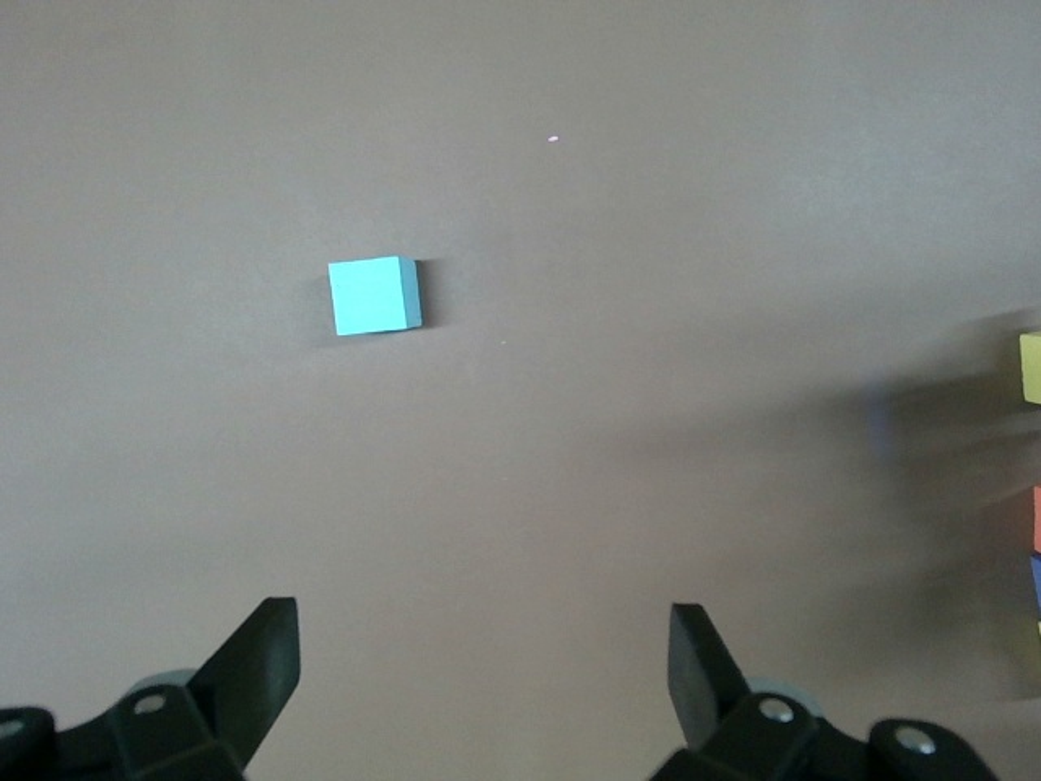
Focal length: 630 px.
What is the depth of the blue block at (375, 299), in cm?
50.9
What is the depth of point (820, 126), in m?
0.527
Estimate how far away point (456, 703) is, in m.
0.626
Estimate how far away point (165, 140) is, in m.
0.562
